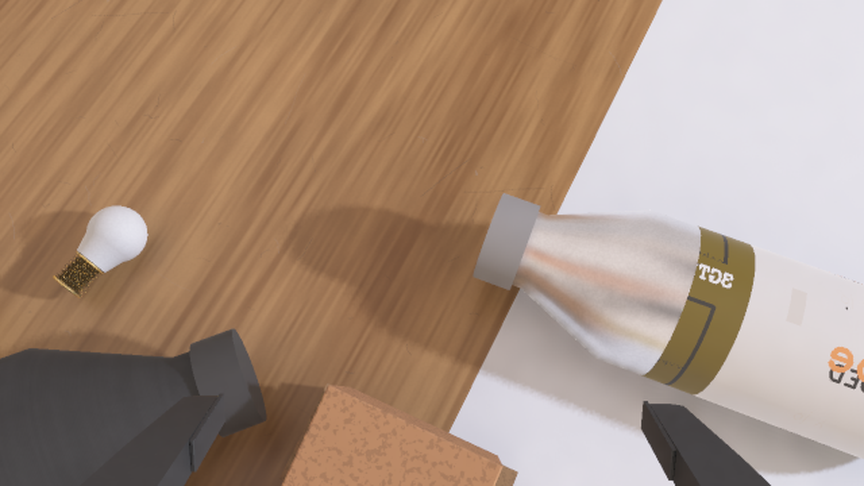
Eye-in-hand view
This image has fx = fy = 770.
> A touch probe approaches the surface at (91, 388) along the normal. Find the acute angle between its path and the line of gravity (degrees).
30
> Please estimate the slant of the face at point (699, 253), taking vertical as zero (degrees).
72
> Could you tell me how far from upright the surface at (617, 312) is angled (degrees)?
44
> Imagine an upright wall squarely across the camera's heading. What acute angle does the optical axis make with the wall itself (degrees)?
21
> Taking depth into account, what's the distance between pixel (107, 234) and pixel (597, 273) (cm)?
16.4
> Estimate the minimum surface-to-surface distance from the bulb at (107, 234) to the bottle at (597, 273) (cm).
11.7
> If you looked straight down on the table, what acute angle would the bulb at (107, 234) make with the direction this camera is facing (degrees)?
33
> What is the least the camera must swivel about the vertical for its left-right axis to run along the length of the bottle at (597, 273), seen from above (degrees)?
21
